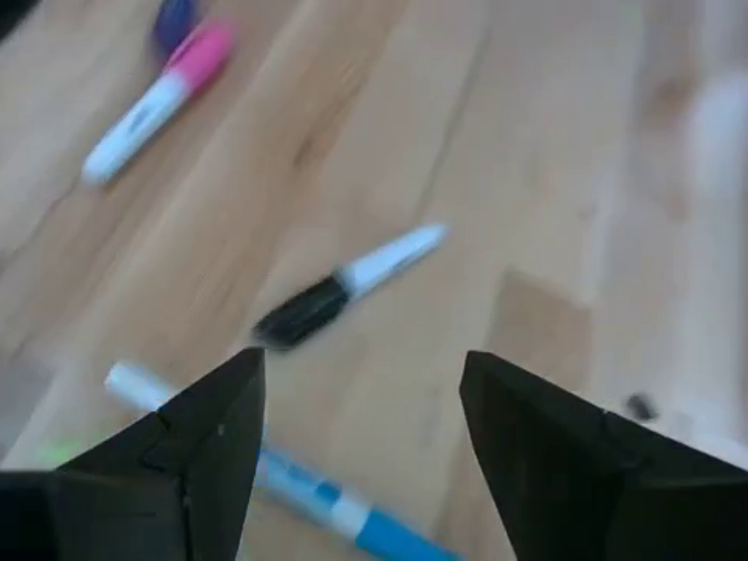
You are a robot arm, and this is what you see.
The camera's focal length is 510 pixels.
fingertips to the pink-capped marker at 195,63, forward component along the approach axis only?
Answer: 118 mm
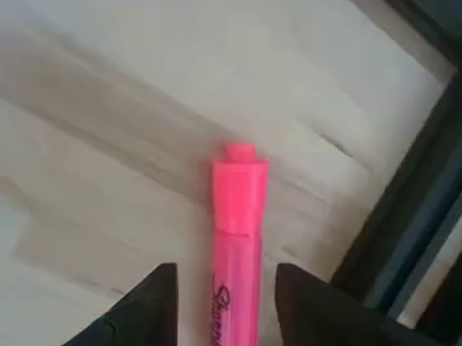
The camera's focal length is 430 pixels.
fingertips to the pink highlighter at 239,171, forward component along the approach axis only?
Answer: 41 mm
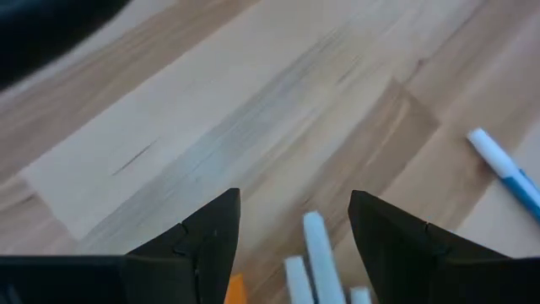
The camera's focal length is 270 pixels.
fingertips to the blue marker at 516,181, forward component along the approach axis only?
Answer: 42 mm
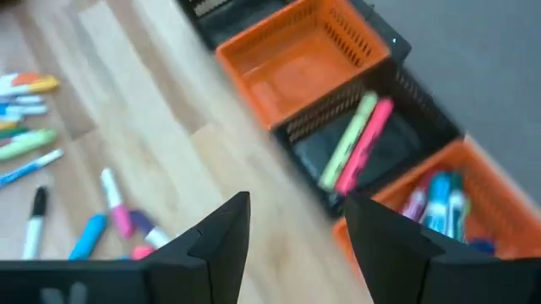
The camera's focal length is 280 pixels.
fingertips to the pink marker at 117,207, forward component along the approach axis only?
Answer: 177 mm
